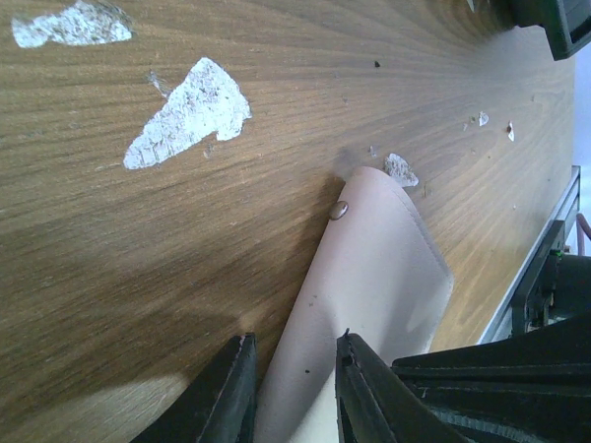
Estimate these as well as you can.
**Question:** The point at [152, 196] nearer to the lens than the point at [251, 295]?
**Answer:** yes

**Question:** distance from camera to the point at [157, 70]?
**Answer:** approximately 7.6cm

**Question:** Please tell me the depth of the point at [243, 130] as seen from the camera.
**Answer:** approximately 9.4cm

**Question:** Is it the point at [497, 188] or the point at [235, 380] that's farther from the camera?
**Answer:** the point at [497, 188]

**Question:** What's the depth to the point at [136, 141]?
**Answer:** approximately 7.4cm

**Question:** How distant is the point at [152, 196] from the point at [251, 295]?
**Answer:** approximately 3.7cm

